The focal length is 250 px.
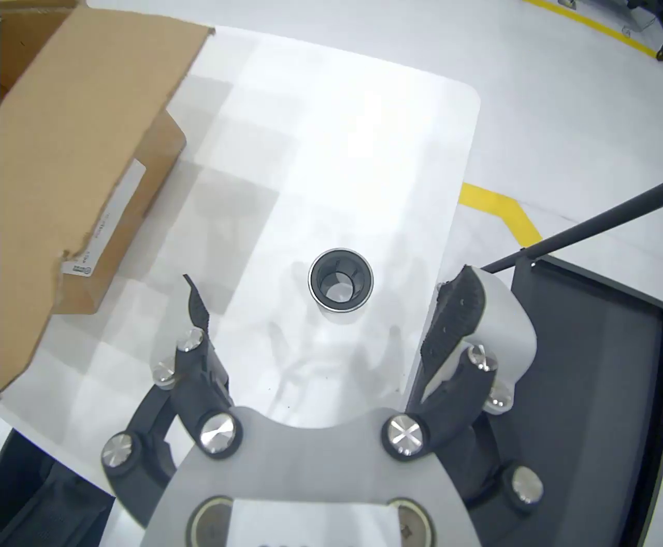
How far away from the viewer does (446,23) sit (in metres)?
1.187

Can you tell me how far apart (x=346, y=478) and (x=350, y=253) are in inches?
6.22

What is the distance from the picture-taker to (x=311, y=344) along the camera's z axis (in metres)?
0.251

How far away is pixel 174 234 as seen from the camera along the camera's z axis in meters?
0.278

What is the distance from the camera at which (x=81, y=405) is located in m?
0.244

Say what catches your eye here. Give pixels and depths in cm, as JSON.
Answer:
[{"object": "small black cylindrical cup", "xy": [341, 280], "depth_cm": 25.1}]

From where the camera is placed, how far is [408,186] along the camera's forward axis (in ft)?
0.919

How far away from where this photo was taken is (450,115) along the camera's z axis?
0.301 m

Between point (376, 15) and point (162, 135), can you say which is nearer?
point (162, 135)

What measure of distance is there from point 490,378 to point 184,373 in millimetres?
89

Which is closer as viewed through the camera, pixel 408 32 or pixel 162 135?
pixel 162 135

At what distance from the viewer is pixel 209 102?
313mm

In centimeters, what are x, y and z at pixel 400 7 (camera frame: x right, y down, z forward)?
(42.4, -141.3, 122.0)

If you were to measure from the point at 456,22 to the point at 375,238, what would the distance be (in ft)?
5.595

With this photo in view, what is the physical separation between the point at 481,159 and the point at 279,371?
3.873 feet

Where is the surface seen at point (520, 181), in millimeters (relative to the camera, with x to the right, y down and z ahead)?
(828, -356, 978)

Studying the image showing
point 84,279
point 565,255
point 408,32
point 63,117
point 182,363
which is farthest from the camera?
point 408,32

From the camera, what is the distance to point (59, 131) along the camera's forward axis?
0.121m
